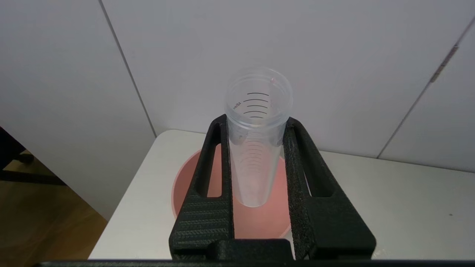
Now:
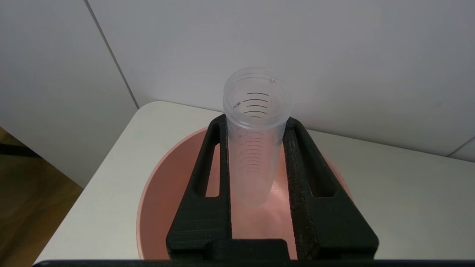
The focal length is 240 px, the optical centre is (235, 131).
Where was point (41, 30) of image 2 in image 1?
[93, 86]
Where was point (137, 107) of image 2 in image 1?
[155, 136]
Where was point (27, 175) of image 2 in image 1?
[40, 204]
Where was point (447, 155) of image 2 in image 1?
[378, 157]
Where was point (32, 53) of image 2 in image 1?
[82, 101]
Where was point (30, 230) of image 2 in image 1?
[44, 255]
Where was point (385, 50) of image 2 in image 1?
[316, 93]
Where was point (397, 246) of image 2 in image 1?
hidden
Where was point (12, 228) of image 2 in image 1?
[28, 254]
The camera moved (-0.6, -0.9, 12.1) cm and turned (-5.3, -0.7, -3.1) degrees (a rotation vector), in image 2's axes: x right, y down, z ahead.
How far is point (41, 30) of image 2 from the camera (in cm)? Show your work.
Match in image 1: (93, 86)
Lens distortion: small
Without the rotation = (93, 86) rotated by (5.3, 0.7, 3.1) degrees = (97, 55)
Disparity in x = 97 - 41 = 56 px
Pixels from centre = 97 - 235 = -138 px
Depth = (focal length * move right - pixels from centre * move ahead) / disparity = (240 * (-0.6) - (-138) * 12.1) / 56 = (-144 - (-1669.8)) / 56 = 1525.8 / 56 = 27.2 cm
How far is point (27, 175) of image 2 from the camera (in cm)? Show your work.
Match in image 1: (40, 204)
Lens distortion: small
Without the rotation = (40, 204) rotated by (5.3, 0.7, 3.1) degrees = (46, 170)
Disparity in x = 46 - 27 = 19 px
Pixels from centre = 46 - 235 = -189 px
Depth = (focal length * move right - pixels from centre * move ahead) / disparity = (240 * (-0.6) - (-189) * 12.1) / 19 = (-144 - (-2286.9)) / 19 = 2142.9 / 19 = 112.8 cm
